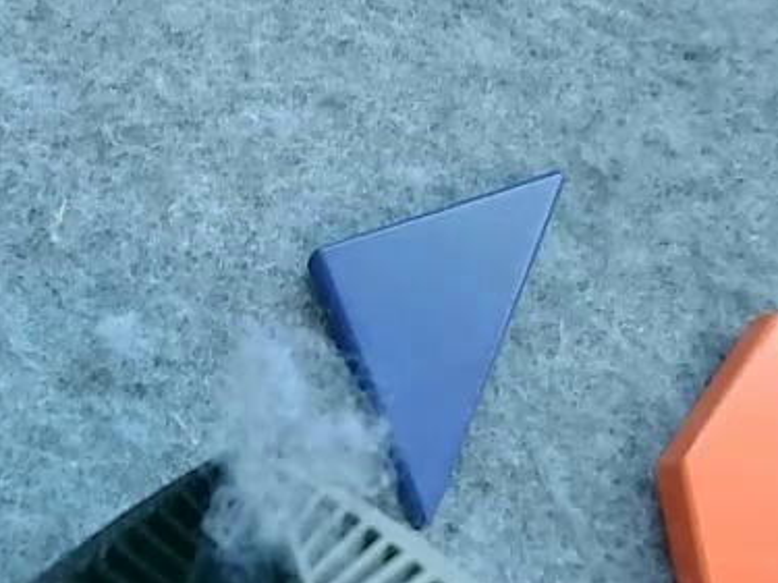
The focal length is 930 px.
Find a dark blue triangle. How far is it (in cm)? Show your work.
Position in the image: (442, 308)
Endpoints: (312, 283), (498, 353)
Size in the image = √((498 - 312)² + (353 - 283)²) = 199 px
Physical size ≈ 3.1 cm
Depth = focal length · physical size / size in the image = 930 · 3.1 / 199 = 14.5 cm
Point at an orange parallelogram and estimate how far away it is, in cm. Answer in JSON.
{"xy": [756, 540], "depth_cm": 14.4}
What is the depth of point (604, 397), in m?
0.155
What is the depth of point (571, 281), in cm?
15.9
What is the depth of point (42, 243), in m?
0.147
